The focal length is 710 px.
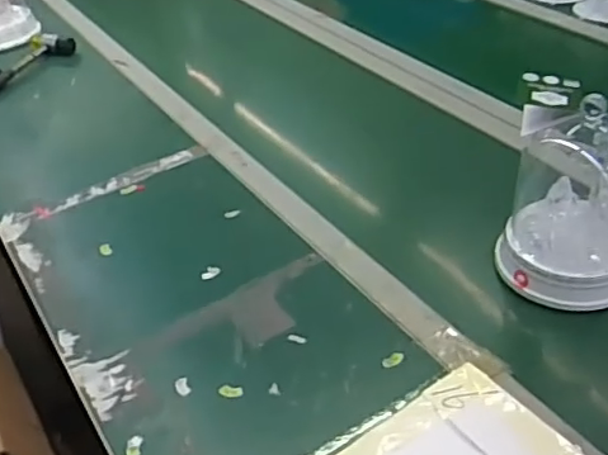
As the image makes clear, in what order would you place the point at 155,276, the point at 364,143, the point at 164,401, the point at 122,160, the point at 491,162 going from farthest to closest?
the point at 364,143 > the point at 491,162 > the point at 122,160 > the point at 155,276 > the point at 164,401

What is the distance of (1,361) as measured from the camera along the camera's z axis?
1.205 meters

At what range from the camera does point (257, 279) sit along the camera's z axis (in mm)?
809

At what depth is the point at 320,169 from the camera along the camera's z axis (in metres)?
2.210

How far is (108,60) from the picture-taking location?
52.96 inches

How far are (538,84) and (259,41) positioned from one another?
155.4 cm

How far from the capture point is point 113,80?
127.0 centimetres

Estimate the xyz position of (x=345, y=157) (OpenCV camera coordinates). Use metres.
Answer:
(0.132, -0.220, 2.230)

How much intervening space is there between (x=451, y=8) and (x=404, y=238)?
2.419 ft

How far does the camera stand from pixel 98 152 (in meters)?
1.230

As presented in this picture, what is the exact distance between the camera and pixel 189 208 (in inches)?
36.64

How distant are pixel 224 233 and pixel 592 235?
1.398ft

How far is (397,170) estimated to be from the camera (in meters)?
2.013

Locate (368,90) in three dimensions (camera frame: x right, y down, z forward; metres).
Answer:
(0.177, -0.374, 1.933)

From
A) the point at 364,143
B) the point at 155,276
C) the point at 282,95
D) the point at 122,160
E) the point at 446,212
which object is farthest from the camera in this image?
the point at 282,95

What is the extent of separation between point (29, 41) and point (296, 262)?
89.7 cm

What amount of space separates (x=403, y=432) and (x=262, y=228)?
0.349 metres

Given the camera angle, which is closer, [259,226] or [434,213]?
[259,226]

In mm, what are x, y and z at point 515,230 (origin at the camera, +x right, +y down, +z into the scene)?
(232, 3, 766)

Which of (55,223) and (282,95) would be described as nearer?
(55,223)

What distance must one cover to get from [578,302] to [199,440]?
0.408 m

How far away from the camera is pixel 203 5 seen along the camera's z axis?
6.463 feet

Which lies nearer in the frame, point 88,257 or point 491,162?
point 88,257
